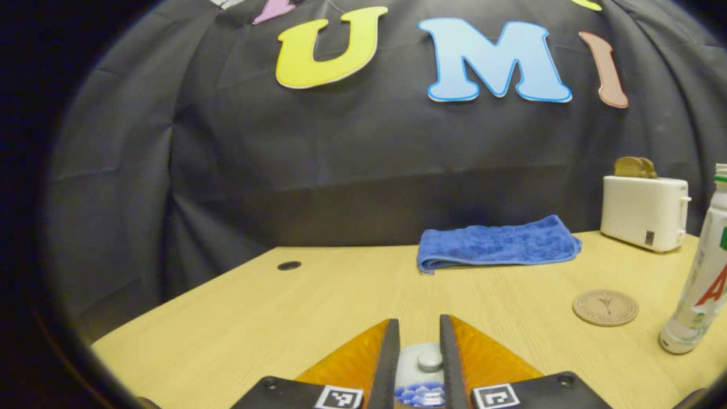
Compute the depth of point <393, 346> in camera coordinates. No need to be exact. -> Close to 4 inches.
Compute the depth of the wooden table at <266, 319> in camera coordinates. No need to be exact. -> About 12 inches.
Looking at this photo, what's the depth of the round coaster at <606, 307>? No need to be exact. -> It's roughly 6 inches from the lens.
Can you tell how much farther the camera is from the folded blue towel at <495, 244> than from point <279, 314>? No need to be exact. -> Roughly 4 inches.
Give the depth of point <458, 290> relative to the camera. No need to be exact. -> Depth: 13 inches.
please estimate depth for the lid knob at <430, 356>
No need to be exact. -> About 4 inches from the camera.
